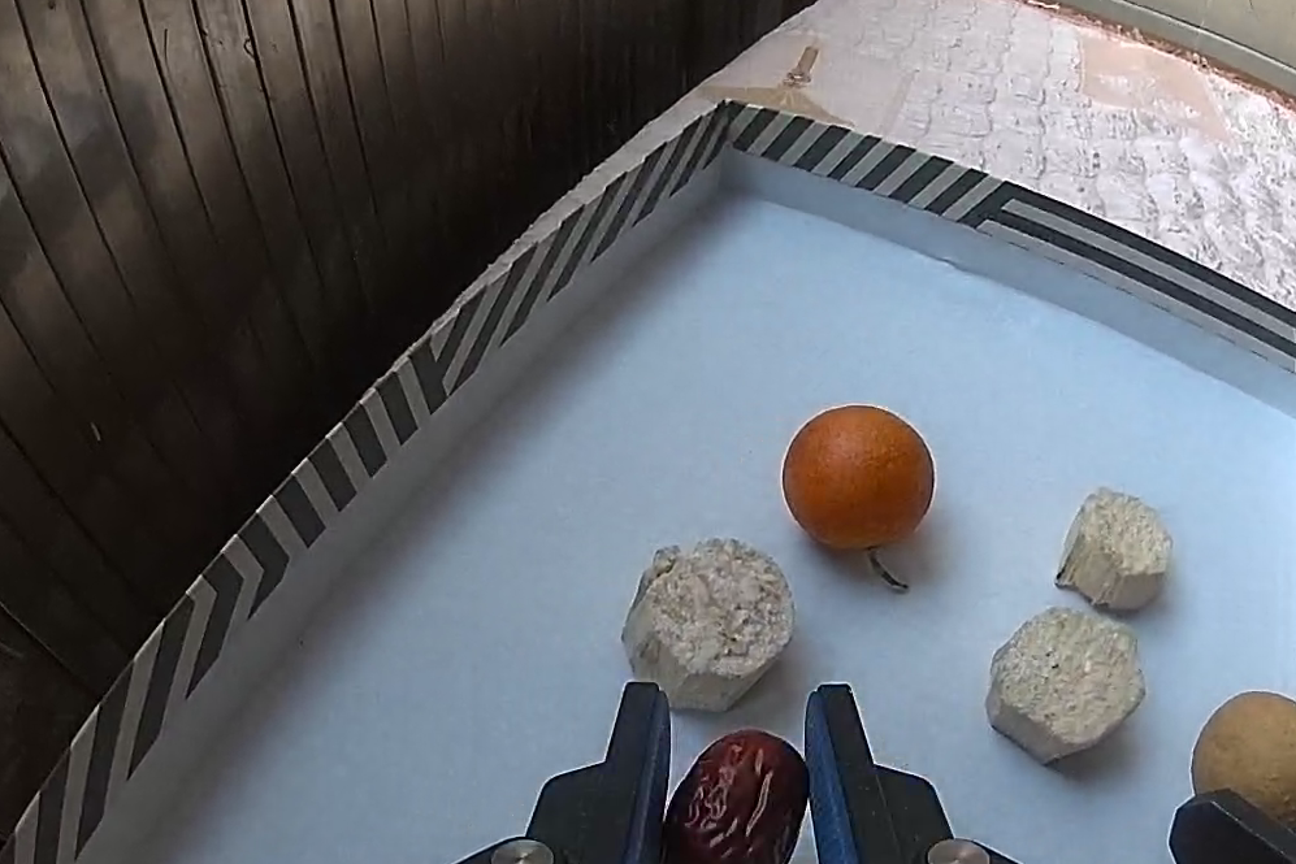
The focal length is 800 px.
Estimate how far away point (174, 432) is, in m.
0.255
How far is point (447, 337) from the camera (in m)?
0.173
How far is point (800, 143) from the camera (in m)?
0.246
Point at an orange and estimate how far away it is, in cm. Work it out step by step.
Pixel: (861, 478)
Endpoints: (783, 477), (933, 477)
Span in the image = 933 - 783 = 150 px
Real span ≈ 3.2 cm
Distance = focal length * real span / span in the image = 800 * 3.2 / 150 = 17.1 cm
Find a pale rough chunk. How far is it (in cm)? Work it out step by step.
Pixel: (710, 619)
Endpoints: (646, 571), (767, 670)
Span in the image = sqrt((767 - 646)^2 + (670 - 571)^2) = 156 px
Real span ≈ 2.9 cm
Distance = focal length * real span / span in the image = 800 * 2.9 / 156 = 14.9 cm
